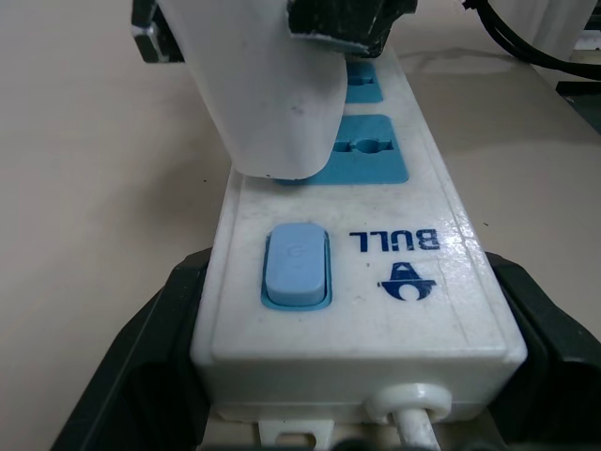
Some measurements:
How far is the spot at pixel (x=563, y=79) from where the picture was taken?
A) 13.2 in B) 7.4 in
B
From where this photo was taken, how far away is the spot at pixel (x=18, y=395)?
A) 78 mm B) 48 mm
A
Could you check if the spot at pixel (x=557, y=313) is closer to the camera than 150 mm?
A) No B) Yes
B
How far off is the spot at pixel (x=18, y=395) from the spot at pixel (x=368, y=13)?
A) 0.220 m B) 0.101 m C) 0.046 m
B
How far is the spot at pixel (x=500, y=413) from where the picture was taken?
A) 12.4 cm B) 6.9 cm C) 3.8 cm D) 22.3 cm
B
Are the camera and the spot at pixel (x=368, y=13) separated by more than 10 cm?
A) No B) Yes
A
